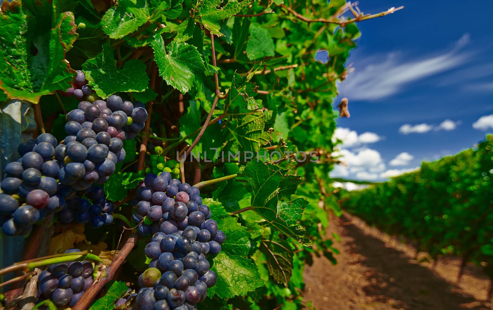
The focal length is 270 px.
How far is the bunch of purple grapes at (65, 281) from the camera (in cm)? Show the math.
Edges: (38, 282), (92, 282)
Physical size ≈ 5.1 cm
Apparent size = 92 - 38 = 54 px
Distance = focal length * physical size / apparent size = 270 * 5.1 / 54 = 25.5 cm
